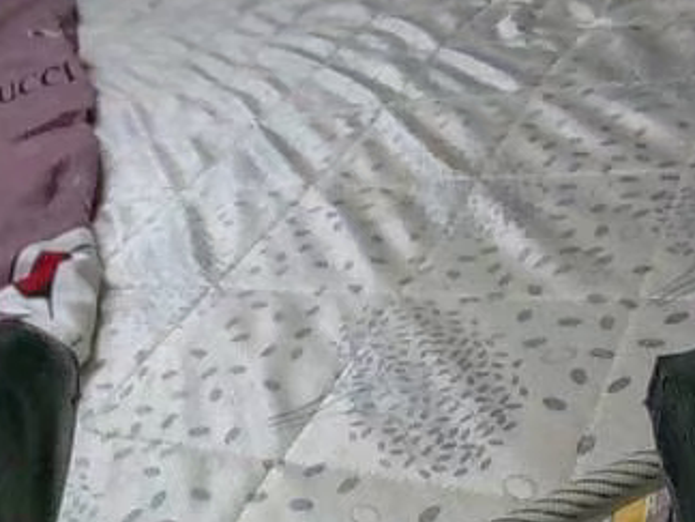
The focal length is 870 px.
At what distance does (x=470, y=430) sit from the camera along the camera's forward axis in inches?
11.47

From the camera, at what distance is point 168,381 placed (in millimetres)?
363

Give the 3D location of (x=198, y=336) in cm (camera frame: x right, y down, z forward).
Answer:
(-6.7, 3.4, 38.8)

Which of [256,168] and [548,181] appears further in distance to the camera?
[256,168]

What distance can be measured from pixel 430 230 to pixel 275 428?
0.468 ft

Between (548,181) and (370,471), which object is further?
(548,181)

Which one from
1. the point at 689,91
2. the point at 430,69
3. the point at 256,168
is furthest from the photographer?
the point at 430,69

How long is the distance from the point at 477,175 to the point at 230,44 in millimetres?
421

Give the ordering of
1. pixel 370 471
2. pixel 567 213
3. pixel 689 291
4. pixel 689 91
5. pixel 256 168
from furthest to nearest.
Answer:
pixel 256 168 > pixel 689 91 > pixel 567 213 > pixel 689 291 > pixel 370 471

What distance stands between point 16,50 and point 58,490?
2.873 ft

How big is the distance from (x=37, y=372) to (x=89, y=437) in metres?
0.273

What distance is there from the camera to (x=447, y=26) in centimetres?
67.5

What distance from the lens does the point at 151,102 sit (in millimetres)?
723

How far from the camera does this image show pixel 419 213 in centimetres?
43.7

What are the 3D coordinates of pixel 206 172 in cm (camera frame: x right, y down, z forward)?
(-9.0, -5.5, 55.7)

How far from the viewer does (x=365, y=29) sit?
72.7 cm

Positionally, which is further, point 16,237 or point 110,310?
point 16,237

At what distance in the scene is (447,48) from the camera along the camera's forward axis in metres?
0.637

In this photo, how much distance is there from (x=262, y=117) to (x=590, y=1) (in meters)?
0.245

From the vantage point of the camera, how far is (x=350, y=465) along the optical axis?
0.291m

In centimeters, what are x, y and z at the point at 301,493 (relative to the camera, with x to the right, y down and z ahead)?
(-1.5, 7.7, 28.5)

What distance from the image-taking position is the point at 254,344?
37.0cm
